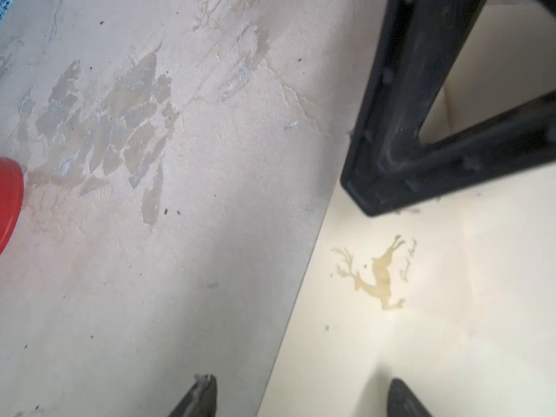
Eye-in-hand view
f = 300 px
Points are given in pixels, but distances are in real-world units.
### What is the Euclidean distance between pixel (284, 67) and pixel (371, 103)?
9.2 cm

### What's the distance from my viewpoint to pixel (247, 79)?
16.2 cm

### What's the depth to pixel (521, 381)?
7.9 cm

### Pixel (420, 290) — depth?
9.7 cm

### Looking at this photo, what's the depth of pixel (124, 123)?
19.6 cm

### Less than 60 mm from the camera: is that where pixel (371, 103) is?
No

